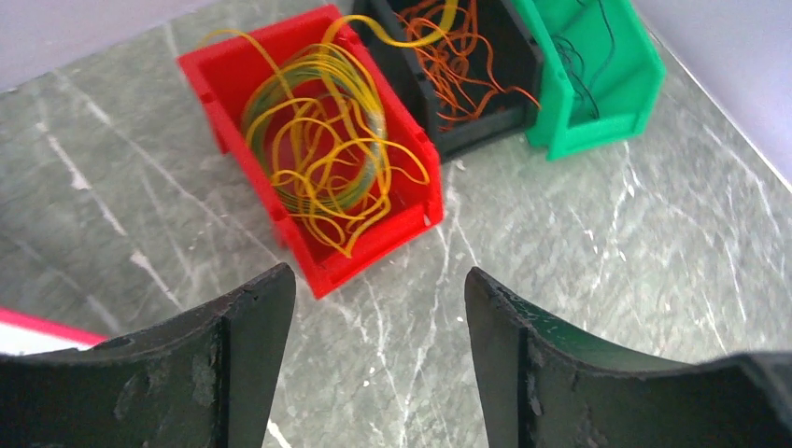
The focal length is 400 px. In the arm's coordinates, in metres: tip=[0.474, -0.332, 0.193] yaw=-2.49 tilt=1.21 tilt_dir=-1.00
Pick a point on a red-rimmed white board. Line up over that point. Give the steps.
Red-rimmed white board: pixel (31, 335)
Spot straight below the gripper: (333, 317)
Gap right in the image: about -0.156 m
Gap up in the image: about -0.022 m
Image right, in the arm's axes = (cos(yaw), sin(yaw)) = (cos(-2.49), sin(-2.49)) = (-0.795, -0.606)
Image up, in the arm's axes = (-sin(yaw), cos(yaw)) = (0.606, -0.795)
Move = gap right * image right + gap up * image up = -0.156 * (-0.795, -0.606) + (-0.022) * (0.606, -0.795) = (0.111, 0.112) m
Goal = tip + move = (0.474, -0.332) + (0.111, 0.112) = (0.585, -0.220) m
Length of the move = sqrt(0.111^2 + 0.112^2) = 0.158 m
Lined up before moving (within 0.02 m)? 0.158 >= 0.02, so no
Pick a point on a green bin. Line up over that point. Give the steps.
Green bin: pixel (586, 130)
Spot straight below the gripper: (333, 317)
Gap right in the image: about 0.218 m
Gap up in the image: about 0.174 m
Image right, in the arm's axes = (cos(yaw), sin(yaw)) = (cos(-2.49), sin(-2.49)) = (-0.795, -0.606)
Image up, in the arm's axes = (-sin(yaw), cos(yaw)) = (0.606, -0.795)
Move = gap right * image right + gap up * image up = 0.218 * (-0.795, -0.606) + 0.174 * (0.606, -0.795) = (-0.068, -0.270) m
Goal = tip + move = (0.474, -0.332) + (-0.068, -0.270) = (0.406, -0.602) m
Length of the move = sqrt((-0.068)^2 + (-0.270)^2) = 0.278 m
Lined up before moving (within 0.02 m)? 0.278 >= 0.02, so no
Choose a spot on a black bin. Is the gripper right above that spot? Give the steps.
Black bin: pixel (507, 119)
Spot straight below the gripper: (333, 317)
Gap right in the image: about 0.139 m
Gap up in the image: about 0.173 m
Image right, in the arm's axes = (cos(yaw), sin(yaw)) = (cos(-2.49), sin(-2.49)) = (-0.795, -0.606)
Image up, in the arm's axes = (-sin(yaw), cos(yaw)) = (0.606, -0.795)
Move = gap right * image right + gap up * image up = 0.139 * (-0.795, -0.606) + 0.173 * (0.606, -0.795) = (-0.006, -0.222) m
Goal = tip + move = (0.474, -0.332) + (-0.006, -0.222) = (0.468, -0.554) m
Length of the move = sqrt((-0.006)^2 + (-0.222)^2) = 0.222 m
Lined up (within 0.02 m)? 0.222 >= 0.02, so no
